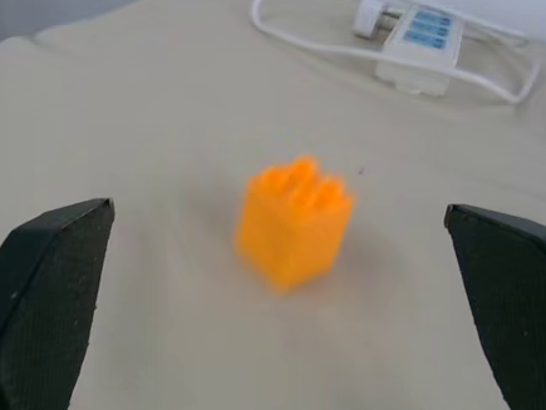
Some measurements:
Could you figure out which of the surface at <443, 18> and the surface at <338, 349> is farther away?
The surface at <443, 18>.

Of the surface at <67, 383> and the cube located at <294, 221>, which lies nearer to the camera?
The surface at <67, 383>.

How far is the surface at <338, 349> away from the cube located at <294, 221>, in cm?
5.2cm.

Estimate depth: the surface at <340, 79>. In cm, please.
42.2cm.

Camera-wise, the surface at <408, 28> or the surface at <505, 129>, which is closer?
The surface at <505, 129>.

